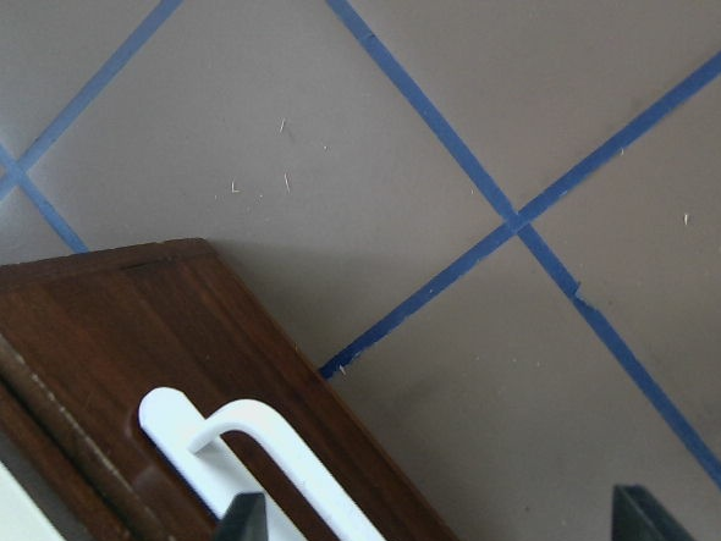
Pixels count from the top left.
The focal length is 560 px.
The white bar handle at <248, 415>: left or right of the hand? Tell me briefly. Confirmed: left.
How far away along the pointing direction is the white bar handle at <248, 415> from the gripper fingertips in millimeters? Tell me briefly. About 49 mm, forward only.
State the up/down offset of the white bar handle at <248, 415> from the gripper's pointing line in the gripper frame. Answer in millimeters. Tell me briefly. A correction of 9 mm up.
